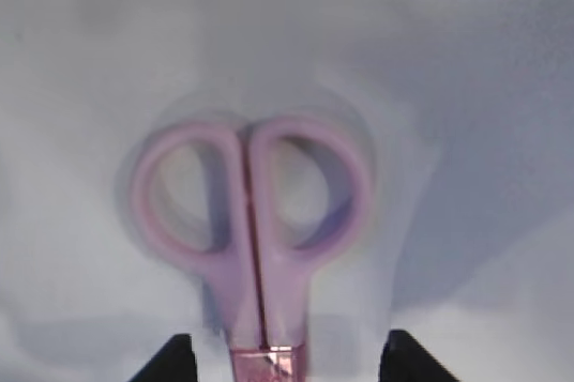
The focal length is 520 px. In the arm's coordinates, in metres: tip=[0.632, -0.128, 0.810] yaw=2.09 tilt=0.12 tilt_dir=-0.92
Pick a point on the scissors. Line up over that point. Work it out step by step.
Scissors: at (254, 269)
Where the gripper would land: (287, 331)
Gap right in the picture ≈ -0.007 m
Gap up in the picture ≈ 0.016 m
Picture right, in the arm's axes = (cos(yaw), sin(yaw)) = (cos(2.09), sin(2.09)) = (-0.496, 0.868)
Picture up, in the arm's axes = (-sin(yaw), cos(yaw)) = (-0.868, -0.496)
Move = gap right × picture right + gap up × picture up = -0.007 × (-0.496, 0.868) + 0.016 × (-0.868, -0.496) = (-0.010, -0.014) m
Target = tip + move = (0.632, -0.128) + (-0.010, -0.014) = (0.622, -0.142) m
Distance to move = √((-0.010)² + (-0.014)²) = 0.017 m
Lined up already (within 0.02 m)? 0.017 < 0.02, so yes
